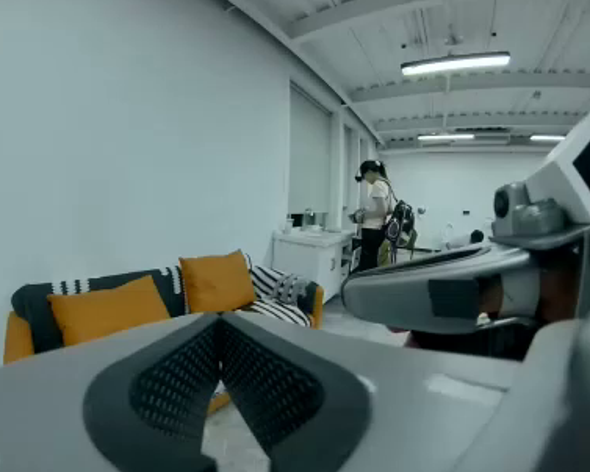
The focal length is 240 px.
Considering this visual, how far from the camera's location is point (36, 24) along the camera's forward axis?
1.299 ft

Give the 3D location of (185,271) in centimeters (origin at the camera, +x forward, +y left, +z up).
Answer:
(127.0, 62.1, -22.0)

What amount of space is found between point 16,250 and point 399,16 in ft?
11.077

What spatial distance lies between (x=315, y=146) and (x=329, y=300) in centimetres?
207.9

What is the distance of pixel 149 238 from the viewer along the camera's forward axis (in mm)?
1180

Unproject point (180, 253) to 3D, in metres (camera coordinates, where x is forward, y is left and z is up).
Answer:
(1.387, 0.716, -0.130)

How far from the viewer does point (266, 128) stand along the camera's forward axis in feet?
6.620

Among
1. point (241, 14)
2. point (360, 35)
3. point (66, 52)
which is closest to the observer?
point (66, 52)

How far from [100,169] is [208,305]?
96.3cm

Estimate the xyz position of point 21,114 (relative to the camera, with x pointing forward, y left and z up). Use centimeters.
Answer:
(49.0, 115.0, 50.7)

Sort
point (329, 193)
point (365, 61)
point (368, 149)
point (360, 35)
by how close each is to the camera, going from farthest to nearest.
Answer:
point (368, 149) → point (329, 193) → point (365, 61) → point (360, 35)

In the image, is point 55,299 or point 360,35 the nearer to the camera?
point 55,299

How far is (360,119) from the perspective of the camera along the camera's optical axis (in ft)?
14.540

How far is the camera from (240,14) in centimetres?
154.8

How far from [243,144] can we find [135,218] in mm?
1053

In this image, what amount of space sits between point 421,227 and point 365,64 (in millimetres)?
3920

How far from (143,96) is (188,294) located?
1214 mm

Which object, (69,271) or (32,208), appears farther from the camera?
(69,271)

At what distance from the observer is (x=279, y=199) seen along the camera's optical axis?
7.537 feet

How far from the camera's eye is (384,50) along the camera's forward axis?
7.665 feet

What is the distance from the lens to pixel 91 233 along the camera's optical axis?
0.887 metres

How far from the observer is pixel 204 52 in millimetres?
1310

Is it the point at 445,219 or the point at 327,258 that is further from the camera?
the point at 445,219
